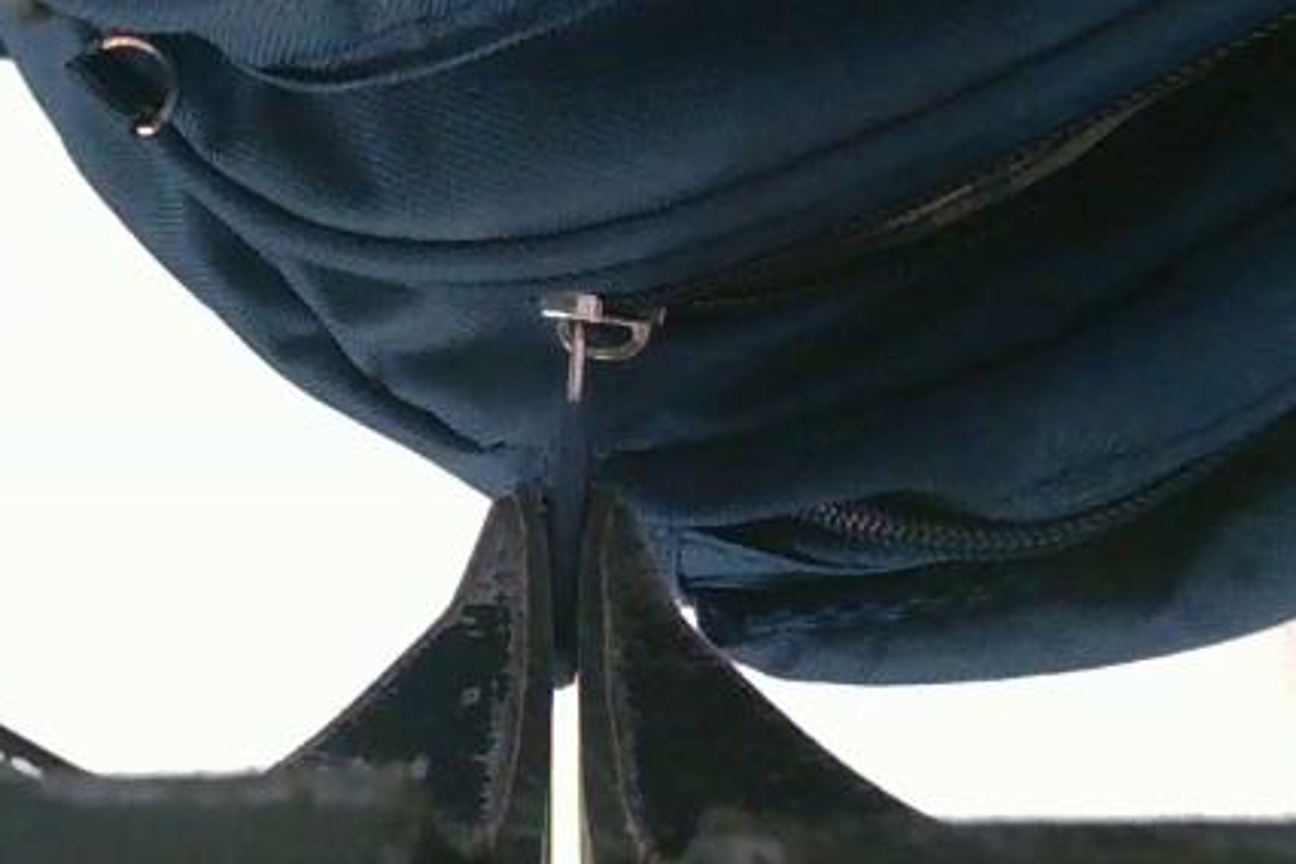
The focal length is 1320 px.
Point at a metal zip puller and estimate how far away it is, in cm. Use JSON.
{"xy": [603, 336], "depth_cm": 16.8}
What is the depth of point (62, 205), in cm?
29.2
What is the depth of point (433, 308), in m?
0.172
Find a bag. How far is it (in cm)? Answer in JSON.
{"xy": [1032, 120], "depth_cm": 15.0}
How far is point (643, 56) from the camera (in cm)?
14.7
